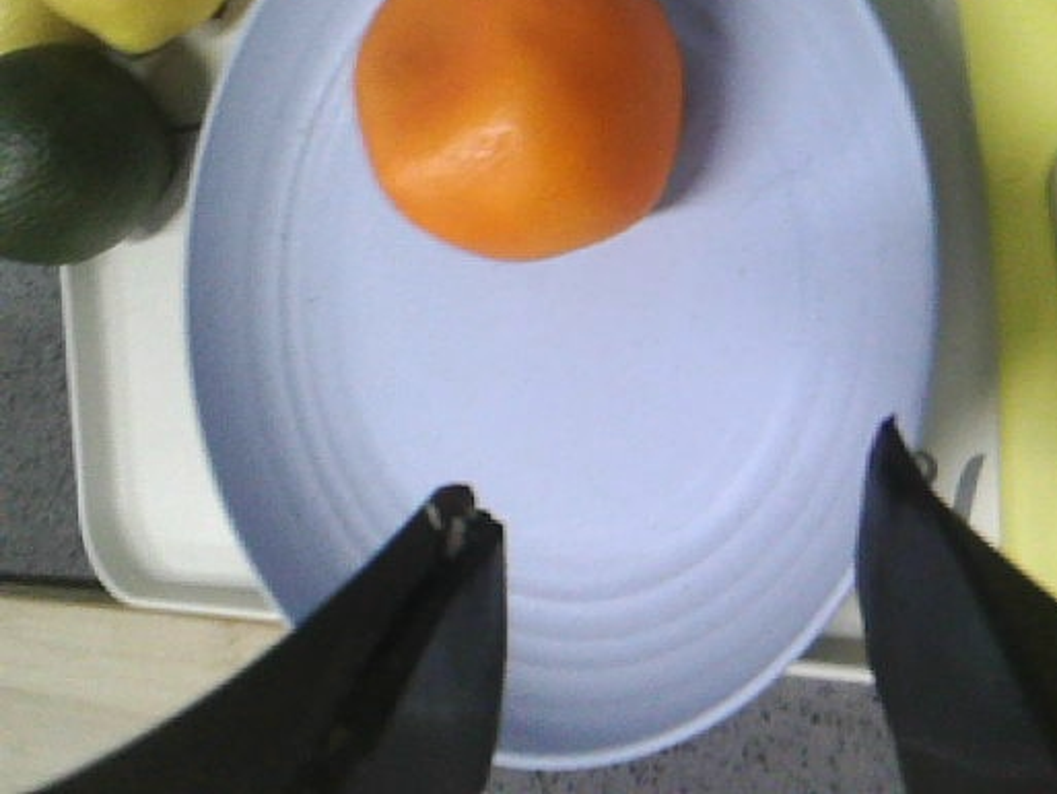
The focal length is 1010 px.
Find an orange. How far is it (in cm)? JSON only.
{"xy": [520, 73], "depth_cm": 18.9}
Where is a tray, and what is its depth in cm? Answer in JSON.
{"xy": [161, 545], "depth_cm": 35.5}
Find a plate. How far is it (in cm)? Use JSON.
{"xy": [662, 397], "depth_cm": 24.7}
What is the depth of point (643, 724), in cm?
21.6
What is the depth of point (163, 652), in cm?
33.4
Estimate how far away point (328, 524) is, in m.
0.286
